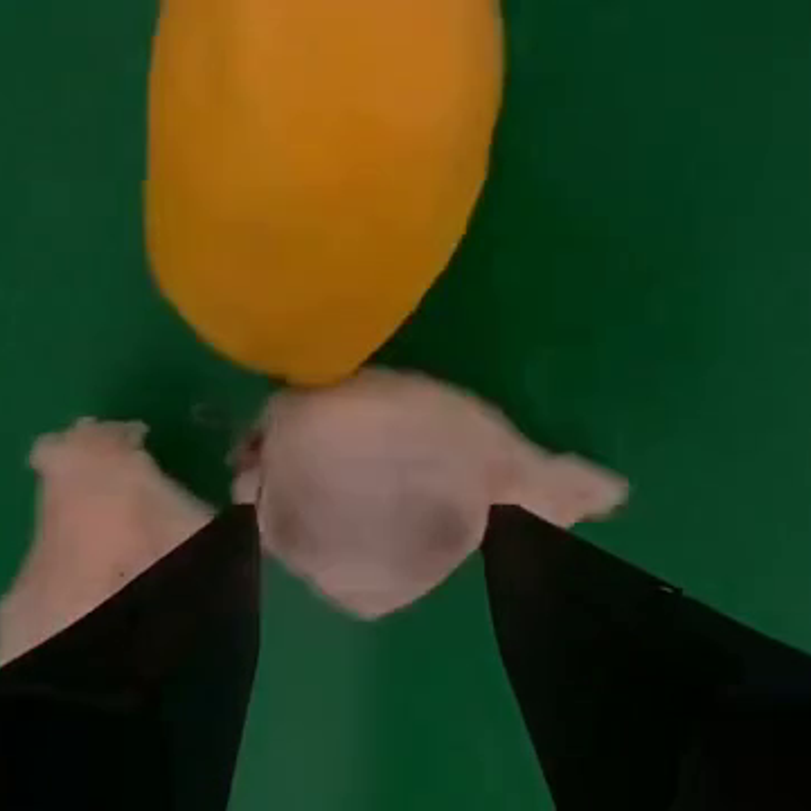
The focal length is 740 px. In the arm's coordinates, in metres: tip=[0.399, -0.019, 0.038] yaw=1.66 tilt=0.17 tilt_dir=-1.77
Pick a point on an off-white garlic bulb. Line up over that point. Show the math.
Off-white garlic bulb: at (359, 501)
Where the gripper would land: (382, 509)
Gap right in the picture ≈ -0.004 m
Gap up in the picture ≈ 0.000 m
Picture right, in the arm's axes = (cos(yaw), sin(yaw)) = (cos(1.66), sin(1.66)) = (-0.089, 0.996)
Picture up, in the arm's axes = (-sin(yaw), cos(yaw)) = (-0.996, -0.089)
Move = gap right * picture right + gap up * picture up = -0.004 * (-0.089, 0.996) + 0.000 * (-0.996, -0.089) = (0.000, -0.004) m
New position = tip + move = (0.399, -0.019) + (0.000, -0.004) = (0.399, -0.023) m
Length of the move = sqrt(0.000^2 + (-0.004)^2) = 0.004 m
Lined up before moving (within 0.02 m)? 0.004 < 0.02, so yes
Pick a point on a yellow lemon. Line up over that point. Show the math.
Yellow lemon: at (316, 183)
Where the gripper would land: (382, 509)
Gap right in the picture ≈ -0.008 m
Gap up in the picture ≈ 0.050 m
Picture right, in the arm's axes = (cos(yaw), sin(yaw)) = (cos(1.66), sin(1.66)) = (-0.089, 0.996)
Picture up, in the arm's axes = (-sin(yaw), cos(yaw)) = (-0.996, -0.089)
Move = gap right * picture right + gap up * picture up = -0.008 * (-0.089, 0.996) + 0.050 * (-0.996, -0.089) = (-0.049, -0.012) m
New position = tip + move = (0.399, -0.019) + (-0.049, -0.012) = (0.350, -0.031) m
Length of the move = sqrt((-0.049)^2 + (-0.012)^2) = 0.050 m
Lined up before moving (within 0.02 m)? 0.050 >= 0.02, so no
